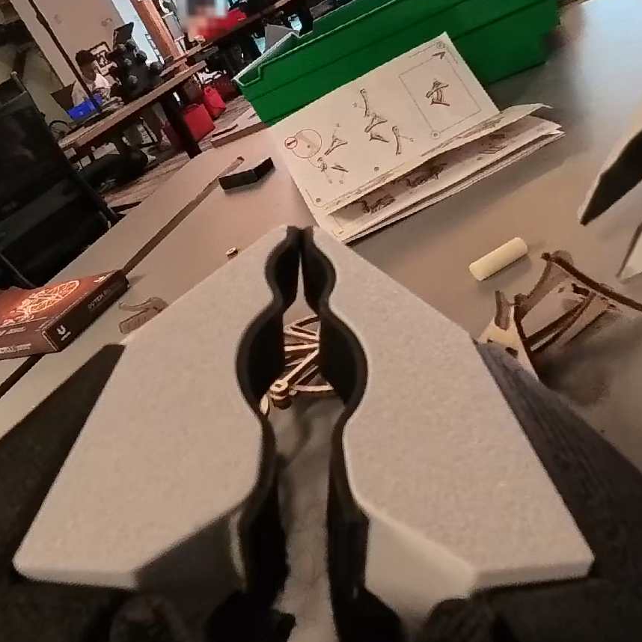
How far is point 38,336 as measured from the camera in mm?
473

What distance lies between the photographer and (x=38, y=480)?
0.074m

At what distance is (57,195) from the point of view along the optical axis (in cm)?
220.7

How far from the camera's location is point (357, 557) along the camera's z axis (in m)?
0.079

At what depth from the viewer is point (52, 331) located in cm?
47.0

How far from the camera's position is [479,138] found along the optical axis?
41.6 centimetres

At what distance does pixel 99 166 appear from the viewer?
3744mm

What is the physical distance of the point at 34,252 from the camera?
6.965ft

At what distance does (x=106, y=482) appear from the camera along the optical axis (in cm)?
7.4
